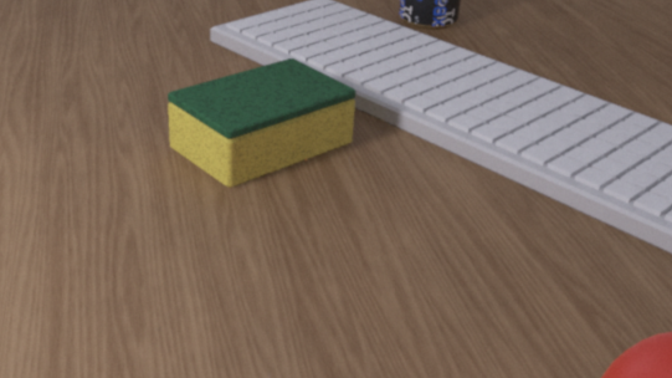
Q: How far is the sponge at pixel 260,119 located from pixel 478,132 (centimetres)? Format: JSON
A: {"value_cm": 14.6}
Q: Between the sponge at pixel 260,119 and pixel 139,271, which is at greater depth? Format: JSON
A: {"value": "sponge at pixel 260,119"}
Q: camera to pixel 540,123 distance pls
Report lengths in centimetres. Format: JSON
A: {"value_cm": 57.9}
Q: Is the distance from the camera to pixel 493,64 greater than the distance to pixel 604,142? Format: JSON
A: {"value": true}
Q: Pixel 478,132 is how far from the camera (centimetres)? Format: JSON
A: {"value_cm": 56.3}
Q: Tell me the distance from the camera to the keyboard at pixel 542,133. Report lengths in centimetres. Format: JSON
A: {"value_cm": 56.7}
